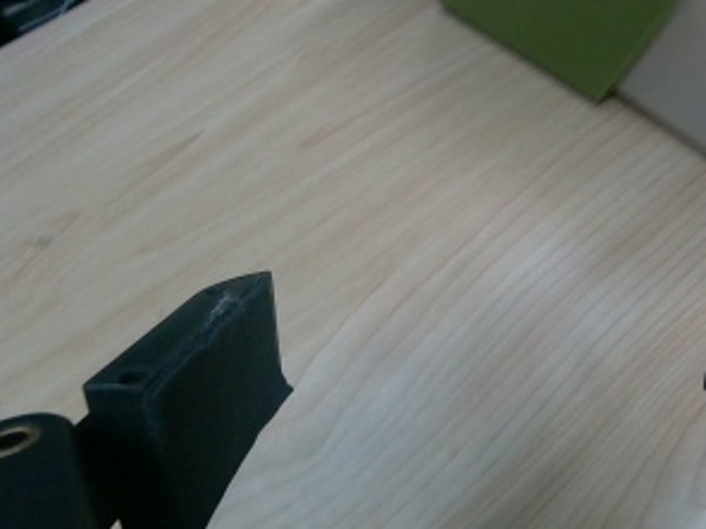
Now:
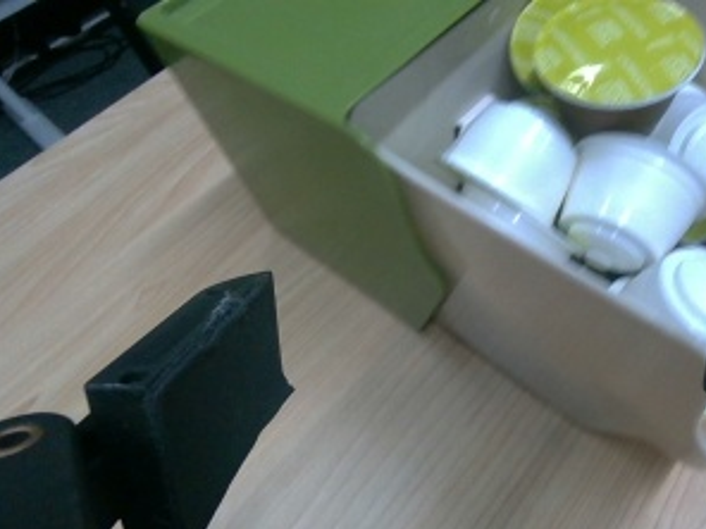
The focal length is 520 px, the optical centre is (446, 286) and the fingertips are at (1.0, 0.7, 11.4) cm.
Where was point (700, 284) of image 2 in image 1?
out of view
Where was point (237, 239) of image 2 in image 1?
[401, 16]
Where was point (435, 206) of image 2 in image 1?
out of view
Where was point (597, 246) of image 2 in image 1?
out of view
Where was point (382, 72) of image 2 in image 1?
out of view
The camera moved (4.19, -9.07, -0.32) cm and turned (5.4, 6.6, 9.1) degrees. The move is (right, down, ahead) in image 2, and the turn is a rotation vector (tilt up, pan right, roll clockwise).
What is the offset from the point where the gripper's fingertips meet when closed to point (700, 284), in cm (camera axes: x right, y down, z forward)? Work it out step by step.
Match in image 1: out of view, so can't triangulate
Estimated depth: about 15.3 cm
Right of the camera = (x - centre x) * depth / focal length = (700 - 446) * 15.3 / 520 = 7.5 cm
Down from the camera = (y - centre y) * depth / focal length = (284 - 286) * 15.3 / 520 = -0.1 cm
Offset = (right, down, depth) - fingertips = (7.5, -0.1, 15.3) - (1.0, 0.7, 11.4) = (6.5, -0.8, 3.9) cm
If I closed now, would that point be between the fingertips? no
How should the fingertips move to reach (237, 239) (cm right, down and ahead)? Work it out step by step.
Match in image 1: (401, 16)
Lens distortion: small
Without the rotation = (401, 16) rotated by (-5.4, -6.6, -9.1) degrees = (305, 85)
Shift in y = 85 - 239 = -154 px
Pixels from centre = 85 - 286 = -201 px
Depth = (focal length * move down - pixels from centre * move ahead) / shift = (520 * (-9.07) - (-201) * (-0.32)) / (-154) = (-4716.4 - 64.32) / (-154) = -4780.72 / (-154) = 31.0 cm
Right of the camera = (x - centre x) * depth / focal length = (237 - 446) * 31.0 / 520 = -12.5 cm
Down from the camera = (y - centre y) * depth / focal length = (239 - 286) * 31.0 / 520 = -2.8 cm
Offset = (right, down, depth) - fingertips = (-12.5, -2.8, 31.0) - (1.0, 0.7, 11.4) = (-13.5, -3.5, 19.6) cm
If I closed now, would that point be between the fingertips? no
